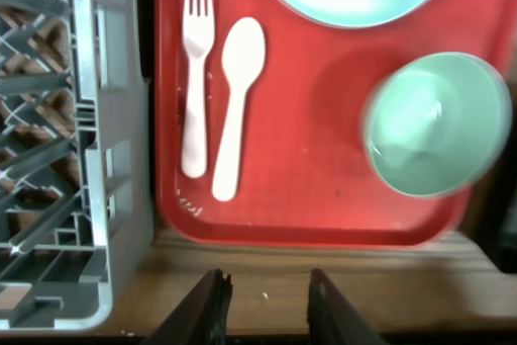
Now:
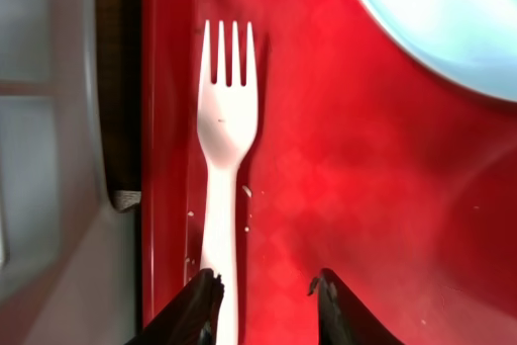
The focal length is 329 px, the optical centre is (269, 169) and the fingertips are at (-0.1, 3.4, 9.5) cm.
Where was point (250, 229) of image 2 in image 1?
[212, 97]
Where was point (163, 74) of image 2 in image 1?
[165, 8]
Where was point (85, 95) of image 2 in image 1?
[132, 6]
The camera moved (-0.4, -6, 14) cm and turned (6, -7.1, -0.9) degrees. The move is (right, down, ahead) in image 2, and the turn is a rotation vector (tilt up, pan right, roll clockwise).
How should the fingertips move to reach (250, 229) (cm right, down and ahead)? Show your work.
Same point in image 1: (212, 97)
Lens distortion: small
Without the rotation = (212, 97) rotated by (-6, 7.1, 0.9) degrees = (255, 133)
Shift in y = 133 - 229 = -96 px
Pixels from centre = 133 - 169 = -36 px
Depth = (focal length × move down - pixels from centre × move ahead) / shift = (329 × (-6) - (-36) × 14) / (-96) = (-1974 - (-504)) / (-96) = -1470 / (-96) = 15.3 cm
Right of the camera = (x - centre x) × depth / focal length = (250 - 269) × 15.3 / 329 = -0.9 cm
Down from the camera = (y - centre y) × depth / focal length = (229 - 169) × 15.3 / 329 = 2.8 cm
From the fingertips = (right, down, depth) - fingertips = (-0.9, 2.8, 15.3) - (-0.1, 3.4, 9.5) = (-0.8, -0.6, 5.8) cm
Is that point where the fingertips would close? no
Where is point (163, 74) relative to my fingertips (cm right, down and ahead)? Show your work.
Same point in image 1: (165, 8)
Lens distortion: small
Without the rotation = (165, 8) rotated by (-6, 7.1, 0.9) degrees = (214, 52)
Shift in x = 214 - 163 = 51 px
Pixels from centre = 214 - 269 = -55 px
Depth = (focal length × move right - pixels from centre × move ahead) / shift = (329 × (-0.4) - (-55) × 14) / 51 = (-131.6 - (-770)) / 51 = 638.4 / 51 = 12.5 cm
Right of the camera = (x - centre x) × depth / focal length = (163 - 269) × 12.5 / 329 = -4.0 cm
Down from the camera = (y - centre y) × depth / focal length = (74 - 169) × 12.5 / 329 = -3.6 cm
From the fingertips = (right, down, depth) - fingertips = (-4.0, -3.6, 12.5) - (-0.1, 3.4, 9.5) = (-3.9, -7.0, 3.0) cm
Is that point where the fingertips would close? no
